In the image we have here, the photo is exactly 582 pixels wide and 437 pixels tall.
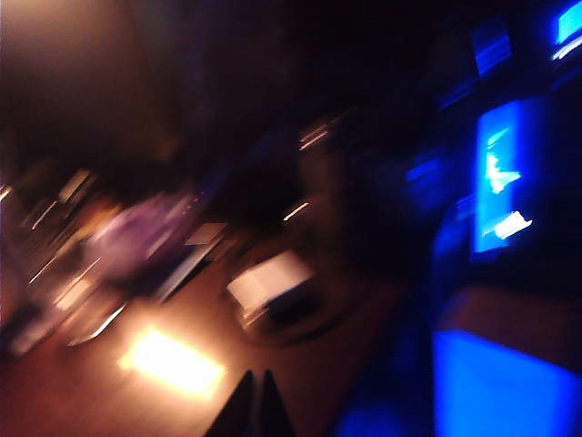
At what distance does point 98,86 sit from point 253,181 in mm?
370

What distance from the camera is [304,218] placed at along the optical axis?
647 mm

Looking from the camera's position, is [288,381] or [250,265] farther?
[250,265]

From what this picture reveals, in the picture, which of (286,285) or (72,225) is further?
(72,225)

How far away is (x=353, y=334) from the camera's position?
19.39 inches

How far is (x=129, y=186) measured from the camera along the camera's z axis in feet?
3.30

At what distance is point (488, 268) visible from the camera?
0.51m

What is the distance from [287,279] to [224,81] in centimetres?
50.6

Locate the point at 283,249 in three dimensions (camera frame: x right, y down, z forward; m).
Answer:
(-0.022, 0.054, 0.684)

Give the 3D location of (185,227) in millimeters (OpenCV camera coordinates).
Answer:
(-193, 18, 724)

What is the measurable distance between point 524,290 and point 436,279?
0.380 feet

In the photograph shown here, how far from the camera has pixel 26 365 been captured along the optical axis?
54.1 centimetres

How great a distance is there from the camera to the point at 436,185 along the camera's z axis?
0.72 meters

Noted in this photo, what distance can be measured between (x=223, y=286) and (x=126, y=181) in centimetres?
52.3

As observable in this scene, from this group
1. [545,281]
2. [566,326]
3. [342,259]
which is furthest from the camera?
[342,259]

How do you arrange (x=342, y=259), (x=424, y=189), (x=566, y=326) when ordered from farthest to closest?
(x=424, y=189) > (x=342, y=259) > (x=566, y=326)

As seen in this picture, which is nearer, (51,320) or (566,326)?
(566,326)

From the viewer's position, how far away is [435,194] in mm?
723

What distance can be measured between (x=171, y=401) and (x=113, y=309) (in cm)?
22.2

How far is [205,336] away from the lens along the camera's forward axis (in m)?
0.54

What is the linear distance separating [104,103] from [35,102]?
0.652 feet

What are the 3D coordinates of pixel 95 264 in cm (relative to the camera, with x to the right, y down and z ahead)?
(-32.9, 7.7, 68.0)

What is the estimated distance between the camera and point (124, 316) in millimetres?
601
